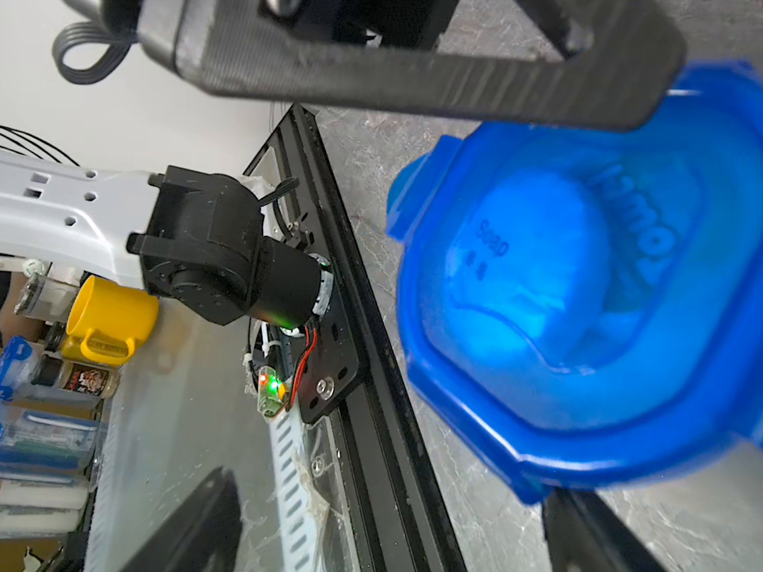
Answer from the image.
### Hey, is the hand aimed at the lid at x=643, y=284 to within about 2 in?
Nope.

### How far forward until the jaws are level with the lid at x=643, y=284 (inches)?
0.3 in.

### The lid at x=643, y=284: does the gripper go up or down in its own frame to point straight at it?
Up.

